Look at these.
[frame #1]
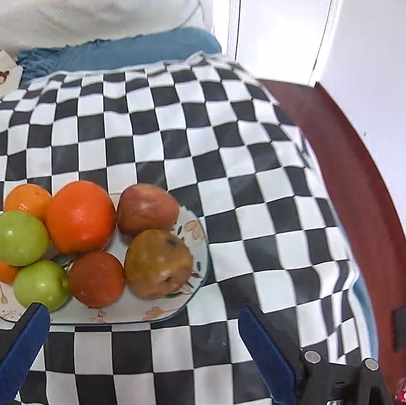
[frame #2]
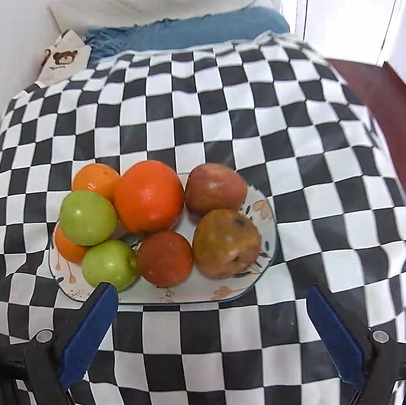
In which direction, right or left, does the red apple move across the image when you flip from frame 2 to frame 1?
left
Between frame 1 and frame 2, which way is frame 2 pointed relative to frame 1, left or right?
left
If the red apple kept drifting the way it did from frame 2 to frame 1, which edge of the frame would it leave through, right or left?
left
